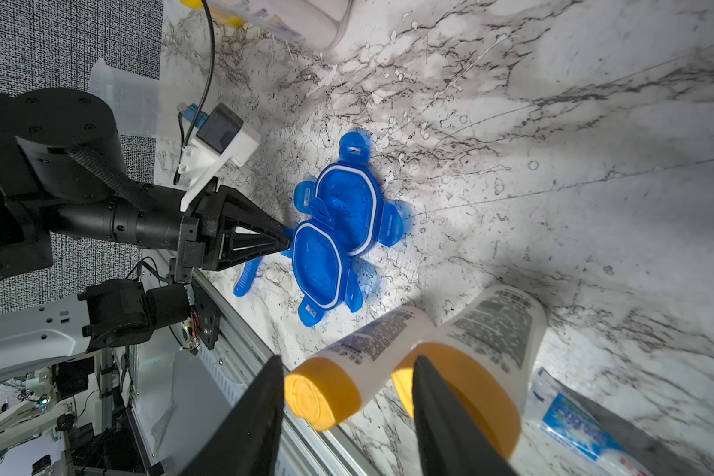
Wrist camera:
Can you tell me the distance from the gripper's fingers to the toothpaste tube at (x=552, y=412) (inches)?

5.8in

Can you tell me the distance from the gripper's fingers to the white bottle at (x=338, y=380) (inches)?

2.2in

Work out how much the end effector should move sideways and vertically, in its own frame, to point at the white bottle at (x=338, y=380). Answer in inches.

left: 0.3in, down: 1.9in

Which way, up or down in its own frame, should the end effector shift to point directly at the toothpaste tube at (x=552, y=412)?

down

